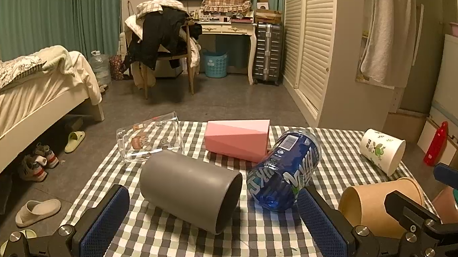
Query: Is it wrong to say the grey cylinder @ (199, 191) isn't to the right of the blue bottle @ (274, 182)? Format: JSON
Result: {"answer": "no"}
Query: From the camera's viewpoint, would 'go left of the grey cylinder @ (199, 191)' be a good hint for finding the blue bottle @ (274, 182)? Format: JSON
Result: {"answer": "no"}
